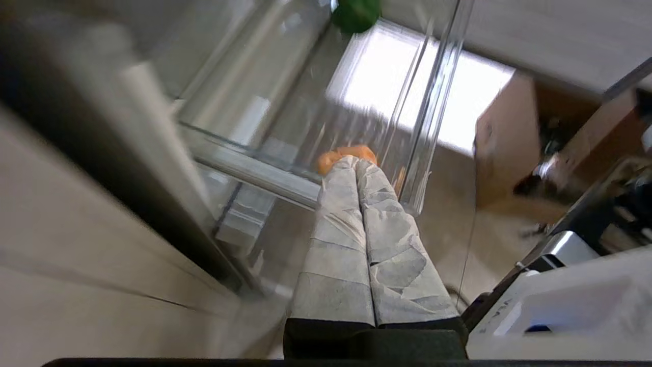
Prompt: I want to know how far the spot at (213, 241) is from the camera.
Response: Approximately 52.6 cm.

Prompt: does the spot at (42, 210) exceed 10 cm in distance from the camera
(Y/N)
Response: Y

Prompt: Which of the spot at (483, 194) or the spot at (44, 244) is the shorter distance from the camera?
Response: It looks like the spot at (44, 244) is nearer.

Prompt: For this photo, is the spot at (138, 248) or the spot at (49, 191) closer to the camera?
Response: The spot at (49, 191).

